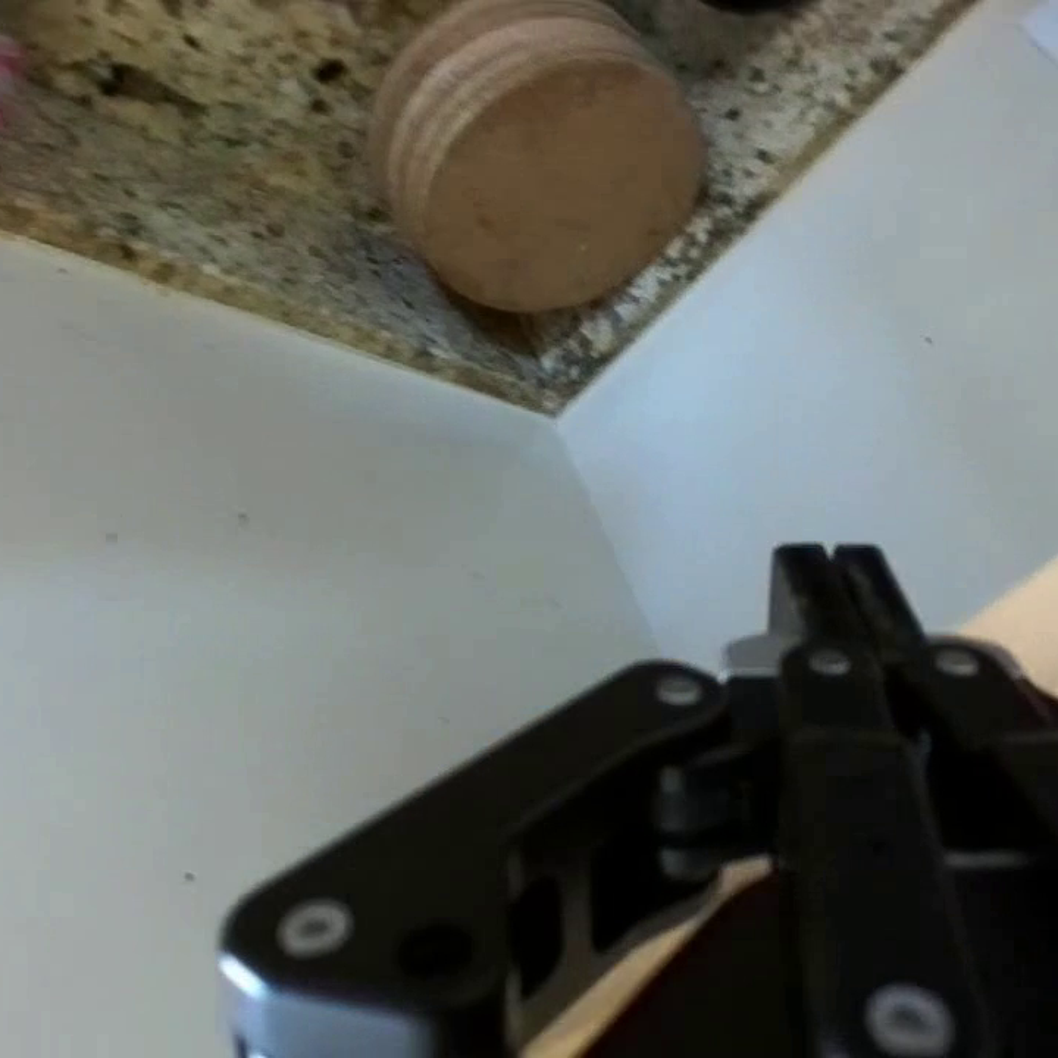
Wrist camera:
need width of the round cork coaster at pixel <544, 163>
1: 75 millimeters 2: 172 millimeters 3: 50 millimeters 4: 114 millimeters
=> 2
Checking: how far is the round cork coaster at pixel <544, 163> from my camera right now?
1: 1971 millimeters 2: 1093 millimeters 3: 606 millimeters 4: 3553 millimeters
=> 3
